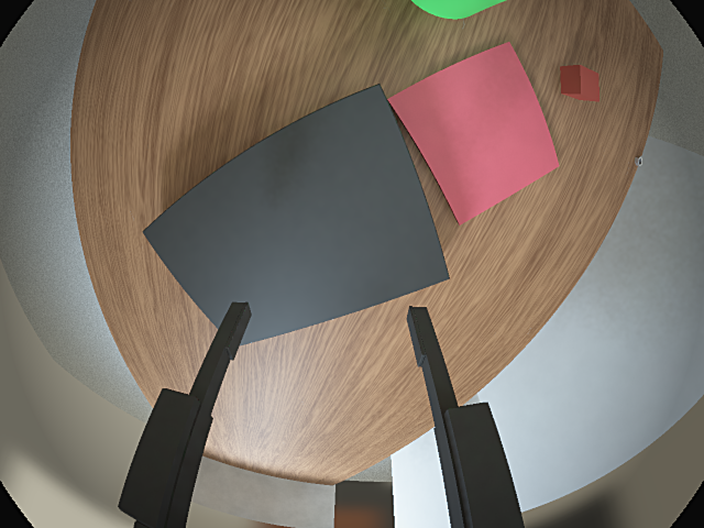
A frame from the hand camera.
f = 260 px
Using depth, how far is the box @ (306, 223) from the tile @ (479, 130)?
=> 12.6 centimetres.
The cube @ (575, 86) and pixel (246, 35): distance?
=> 22.3 centimetres.
Estimate the real-world distance between pixel (530, 140) and pixel (300, 350).
=> 27.5 centimetres.
distance camera the box @ (306, 223)
=> 14.8 centimetres.
does the camera sit more than 30 centimetres from the tile @ (479, 130)
Return a boolean.
=> False
Where along the depth axis is the cube @ (575, 86), counting from the camera?
=> 9.8 centimetres.
What's the distance to pixel (530, 140) from the camera position?
=> 13.5 centimetres.
